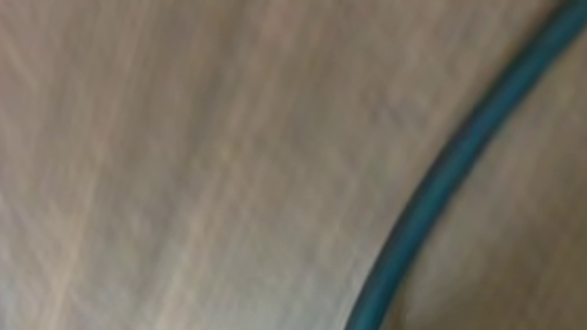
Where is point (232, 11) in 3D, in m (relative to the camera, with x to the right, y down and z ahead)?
(-0.008, -0.021, 0.099)

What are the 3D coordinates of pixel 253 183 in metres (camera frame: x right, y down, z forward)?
(-0.006, 0.003, 0.098)

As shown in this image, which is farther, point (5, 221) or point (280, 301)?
point (5, 221)

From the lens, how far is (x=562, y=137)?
0.252 feet

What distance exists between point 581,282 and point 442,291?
0.016 m

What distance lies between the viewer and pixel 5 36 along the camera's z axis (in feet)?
0.403

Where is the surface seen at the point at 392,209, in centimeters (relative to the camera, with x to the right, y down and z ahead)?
(1.3, 0.6, 8.6)

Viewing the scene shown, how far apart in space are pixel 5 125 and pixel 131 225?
0.107 feet

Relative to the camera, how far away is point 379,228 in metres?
0.087

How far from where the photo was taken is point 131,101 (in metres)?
0.109

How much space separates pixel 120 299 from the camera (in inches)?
4.43

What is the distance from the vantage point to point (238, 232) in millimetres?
99

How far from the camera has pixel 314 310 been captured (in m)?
0.093

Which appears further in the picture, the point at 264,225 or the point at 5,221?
the point at 5,221

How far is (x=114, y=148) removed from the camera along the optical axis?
0.112 metres

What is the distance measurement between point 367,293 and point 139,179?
0.043m

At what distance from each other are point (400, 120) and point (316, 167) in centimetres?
1.3

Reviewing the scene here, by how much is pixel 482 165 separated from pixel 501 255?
1.1 cm

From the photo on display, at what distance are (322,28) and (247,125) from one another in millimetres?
17

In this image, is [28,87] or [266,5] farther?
[28,87]

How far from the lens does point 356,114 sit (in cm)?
9.0
